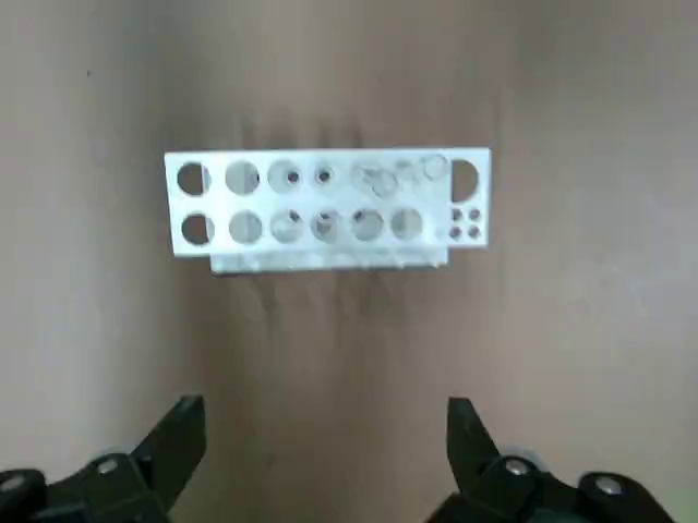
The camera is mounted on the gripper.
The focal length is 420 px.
(1) Give me the depth of the surface at (411, 317). Use a full sentence.
Solution: The range from the camera to the surface at (411, 317) is 41.1cm.
(2) Give me the range from the camera to the surface at (505, 359). Use a full sentence.
Solution: The picture puts the surface at (505, 359) at a depth of 42.6cm.
(3) So how far away from us is the surface at (247, 102) in this picture? Use a full sentence.
Solution: From the viewpoint of this photo, the surface at (247, 102) is 36.2cm away.
(4) How long would a straight line from the surface at (248, 375) to the surface at (43, 231) be? Use a full sentence.
Solution: The distance of the surface at (248, 375) from the surface at (43, 231) is about 22.4cm.
(5) Please report the distance between the lens and the surface at (225, 385). Use a full sentence.
Solution: From where the picture was taken, the surface at (225, 385) is about 41.1cm away.
(6) From where this photo was taken, how far away is the surface at (43, 231)? Use a full sentence.
Solution: The estimated depth of the surface at (43, 231) from the camera is 37.2cm.
(7) What's the z-distance of the surface at (85, 362) from the camera? Use a full sentence.
Solution: The z-distance from the camera to the surface at (85, 362) is 39.7cm.
